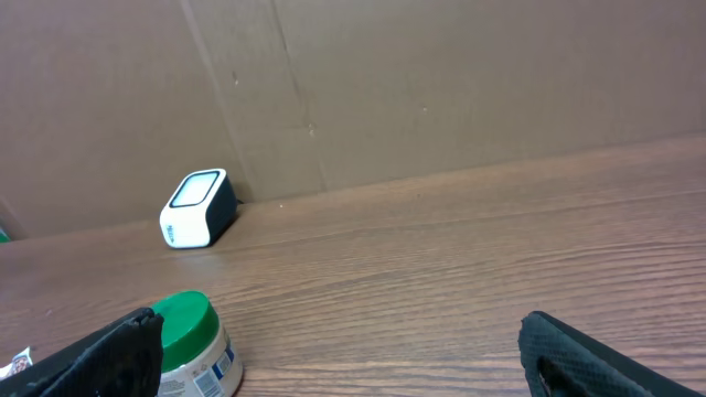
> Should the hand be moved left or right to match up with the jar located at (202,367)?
Left.
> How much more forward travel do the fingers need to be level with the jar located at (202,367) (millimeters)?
About 123 mm.
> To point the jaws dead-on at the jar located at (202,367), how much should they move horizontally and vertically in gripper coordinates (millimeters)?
115 mm to the left, then 164 mm down.
